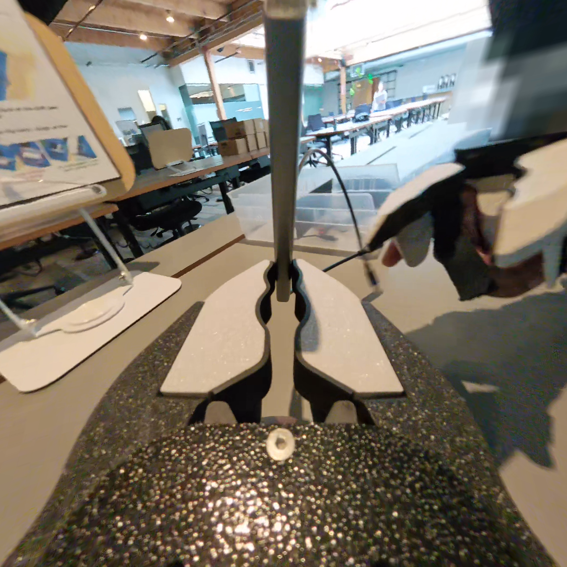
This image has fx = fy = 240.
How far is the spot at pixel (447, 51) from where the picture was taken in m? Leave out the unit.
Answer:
4.801
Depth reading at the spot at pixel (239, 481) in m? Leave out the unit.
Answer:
0.044
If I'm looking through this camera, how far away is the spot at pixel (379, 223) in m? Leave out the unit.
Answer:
0.141
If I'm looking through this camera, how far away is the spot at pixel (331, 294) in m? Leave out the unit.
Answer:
0.098
